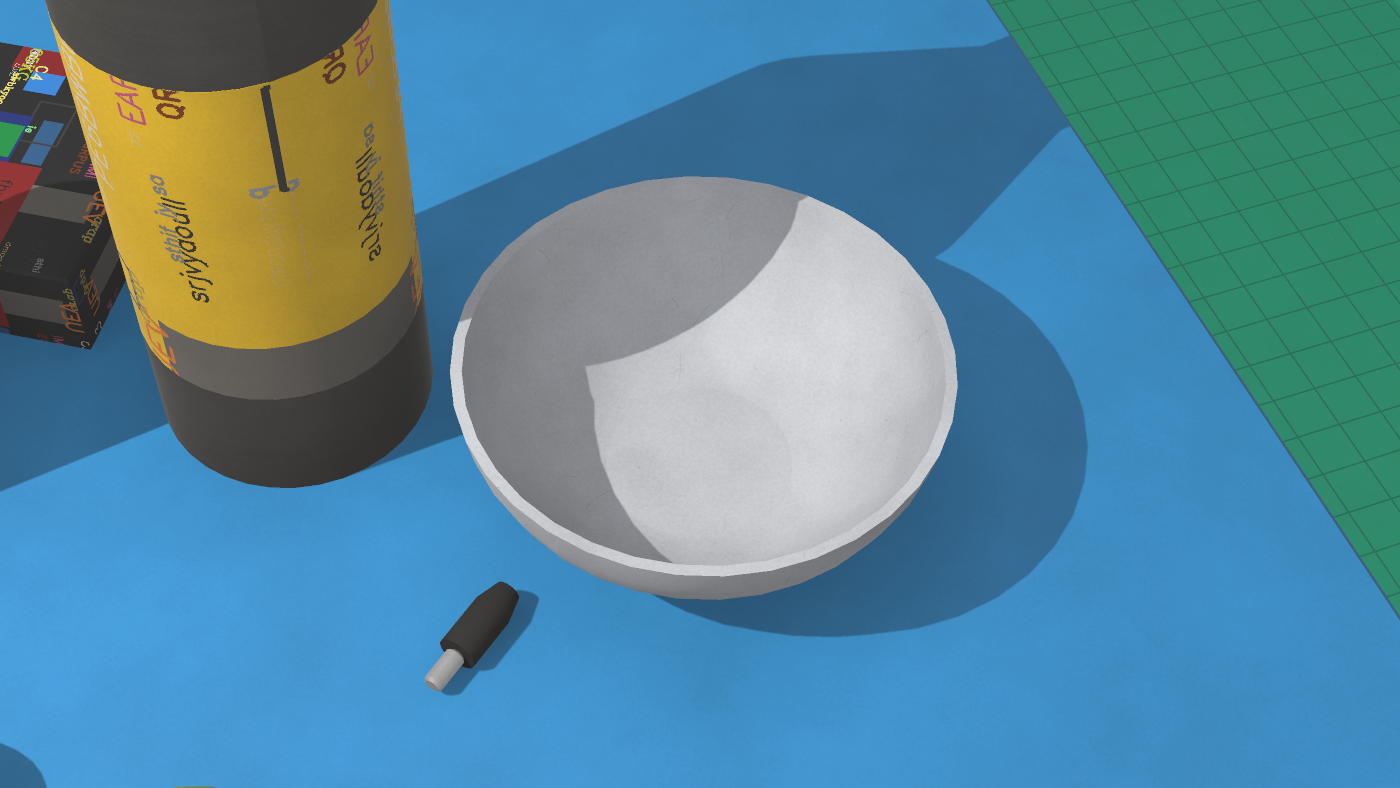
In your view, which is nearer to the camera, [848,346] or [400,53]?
[848,346]

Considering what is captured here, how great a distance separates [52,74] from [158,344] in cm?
12.8

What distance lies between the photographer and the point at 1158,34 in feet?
6.45

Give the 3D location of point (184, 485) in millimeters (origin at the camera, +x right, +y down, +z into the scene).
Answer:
(-141, 25, 572)

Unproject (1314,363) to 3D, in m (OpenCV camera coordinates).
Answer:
(0.508, -0.025, 1.732)

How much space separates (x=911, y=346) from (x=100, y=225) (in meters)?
0.23

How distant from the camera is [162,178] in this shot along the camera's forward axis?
1.565 feet

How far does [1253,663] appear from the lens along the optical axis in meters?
0.55

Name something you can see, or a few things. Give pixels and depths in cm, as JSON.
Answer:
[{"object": "plug", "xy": [473, 633], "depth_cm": 53.4}]

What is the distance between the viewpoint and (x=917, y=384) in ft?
1.84

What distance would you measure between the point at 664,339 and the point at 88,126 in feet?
0.59

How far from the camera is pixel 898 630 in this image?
550 mm

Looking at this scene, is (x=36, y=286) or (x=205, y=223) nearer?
(x=205, y=223)

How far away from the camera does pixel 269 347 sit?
524 mm

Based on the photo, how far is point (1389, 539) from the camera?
1628 mm

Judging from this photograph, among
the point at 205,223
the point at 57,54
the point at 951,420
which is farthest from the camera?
the point at 57,54

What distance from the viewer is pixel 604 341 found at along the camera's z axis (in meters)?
0.59

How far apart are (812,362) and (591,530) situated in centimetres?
8.2
